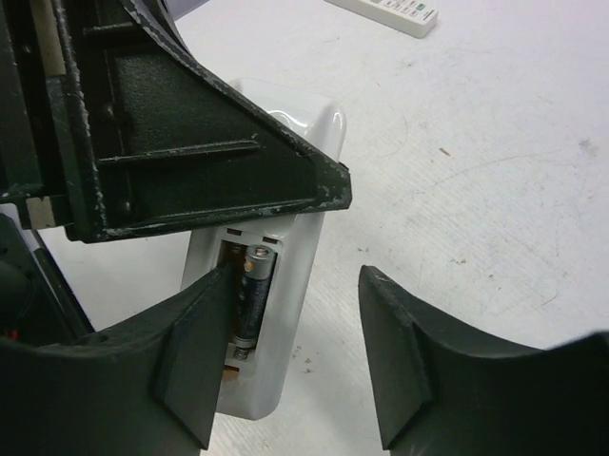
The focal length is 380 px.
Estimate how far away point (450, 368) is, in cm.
6.1
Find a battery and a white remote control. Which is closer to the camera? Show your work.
Battery: at (259, 263), depth ≈ 13.4 cm
White remote control: at (413, 18), depth ≈ 42.6 cm
Depths: 13.4 < 42.6
Answer: battery
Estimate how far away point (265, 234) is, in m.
0.135
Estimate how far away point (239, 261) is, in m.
0.140
